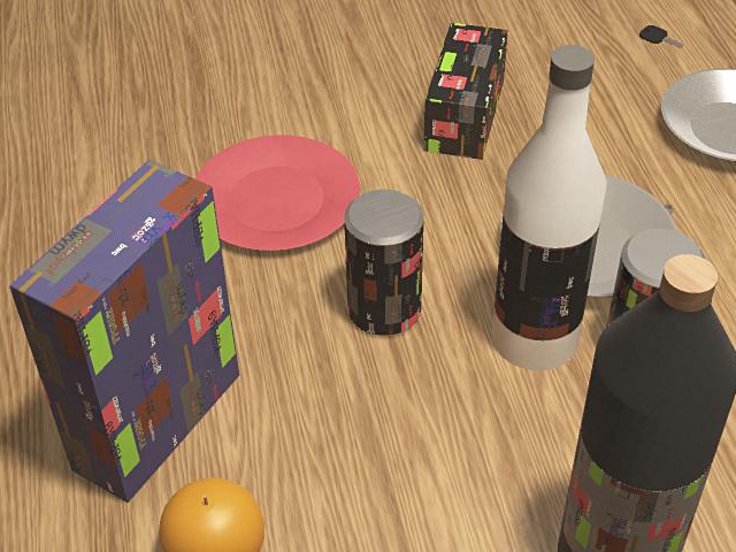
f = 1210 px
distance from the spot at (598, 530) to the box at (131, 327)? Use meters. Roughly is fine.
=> 0.35
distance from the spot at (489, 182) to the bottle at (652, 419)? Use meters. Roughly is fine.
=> 0.52
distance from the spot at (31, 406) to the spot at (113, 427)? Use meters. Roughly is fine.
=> 0.16
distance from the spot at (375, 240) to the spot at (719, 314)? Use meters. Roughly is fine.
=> 0.33
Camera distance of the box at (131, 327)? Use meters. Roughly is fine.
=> 0.86
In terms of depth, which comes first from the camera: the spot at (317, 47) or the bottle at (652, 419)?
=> bottle at (652, 419)
